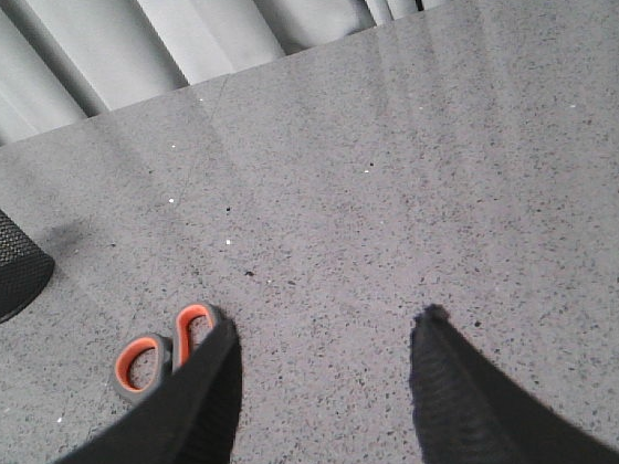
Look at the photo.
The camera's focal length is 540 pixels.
Estimate the camera's range to the spot at pixel (181, 62).
~66.3 centimeters
What's the range from the camera to the spot at pixel (366, 158)?
~42.8 centimeters
With the spot at pixel (609, 182) as zero, what's the depth of the spot at pixel (590, 109)?
~4.9 centimeters
How far from the spot at pixel (513, 154) is the spot at pixel (181, 62)?
~44.6 centimeters
